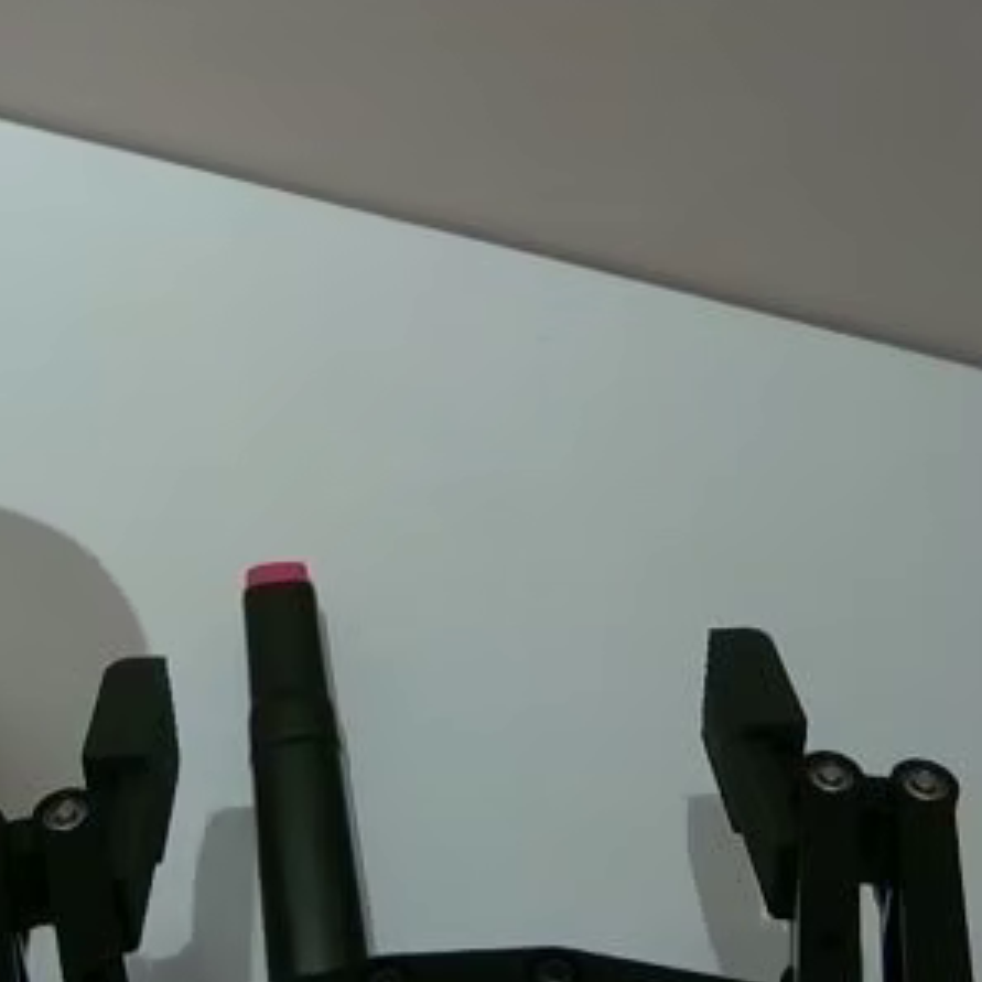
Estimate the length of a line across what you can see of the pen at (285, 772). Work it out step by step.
True size ≈ 1.6 cm
Opposite edges: (252, 776), (344, 766)
Apparent size = sqrt((344 - 252)^2 + (776 - 766)^2) = 93 px
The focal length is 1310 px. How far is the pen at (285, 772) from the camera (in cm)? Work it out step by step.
Depth = focal length * true size / apparent size = 1310 * 1.6 / 93 = 22.5 cm
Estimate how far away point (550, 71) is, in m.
0.296
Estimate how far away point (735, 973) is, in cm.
22.7
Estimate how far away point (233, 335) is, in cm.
31.3
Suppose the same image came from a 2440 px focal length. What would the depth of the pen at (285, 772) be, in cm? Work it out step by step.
Depth = focal length * true size / apparent size = 2440 * 1.6 / 93 = 42.0 cm
